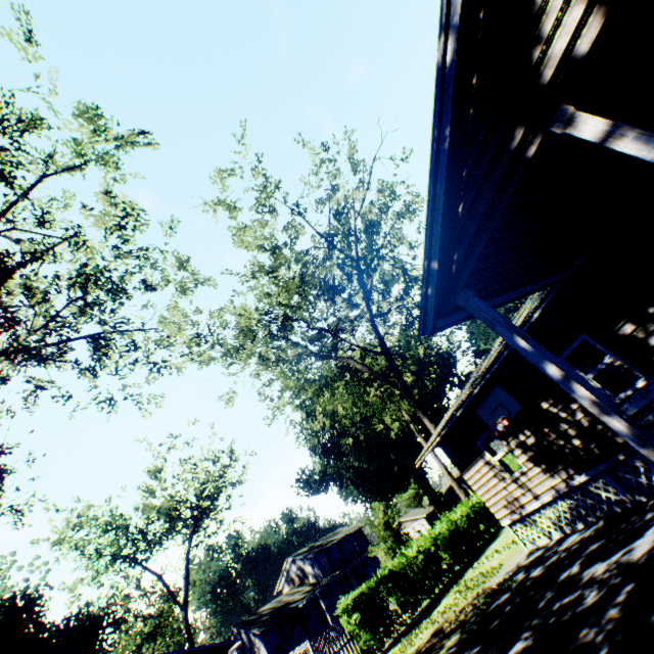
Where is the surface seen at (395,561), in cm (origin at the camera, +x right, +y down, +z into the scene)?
(348, 1182, 1648)

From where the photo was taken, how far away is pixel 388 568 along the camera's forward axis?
15953 mm

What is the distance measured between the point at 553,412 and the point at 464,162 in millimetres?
8437

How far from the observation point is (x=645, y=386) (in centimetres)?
430

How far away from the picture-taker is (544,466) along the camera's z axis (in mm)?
10352

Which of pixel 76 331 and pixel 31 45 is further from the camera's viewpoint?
pixel 76 331

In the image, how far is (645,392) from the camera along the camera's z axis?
356 centimetres

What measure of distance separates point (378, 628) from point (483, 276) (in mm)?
15687

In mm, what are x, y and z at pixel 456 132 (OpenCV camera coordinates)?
(1694, -2551, 4285)

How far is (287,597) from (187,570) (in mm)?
13108

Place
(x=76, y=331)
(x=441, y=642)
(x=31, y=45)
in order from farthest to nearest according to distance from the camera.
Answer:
1. (x=76, y=331)
2. (x=31, y=45)
3. (x=441, y=642)

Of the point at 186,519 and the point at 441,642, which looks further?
the point at 186,519

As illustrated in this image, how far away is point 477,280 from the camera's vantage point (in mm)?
5238

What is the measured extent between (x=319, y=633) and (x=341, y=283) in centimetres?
4166

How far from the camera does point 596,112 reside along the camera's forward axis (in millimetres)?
3881

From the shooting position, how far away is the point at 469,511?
21.7 metres

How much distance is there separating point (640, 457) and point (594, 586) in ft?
12.1

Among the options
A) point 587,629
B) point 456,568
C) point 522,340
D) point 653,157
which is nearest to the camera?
point 653,157

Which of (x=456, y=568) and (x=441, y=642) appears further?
(x=456, y=568)

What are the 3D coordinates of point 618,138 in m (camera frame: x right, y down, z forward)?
(2.82, -1.82, 3.16)

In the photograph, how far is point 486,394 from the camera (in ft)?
36.2

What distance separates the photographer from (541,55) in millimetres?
3488

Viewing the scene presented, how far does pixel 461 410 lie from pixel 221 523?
46.5m
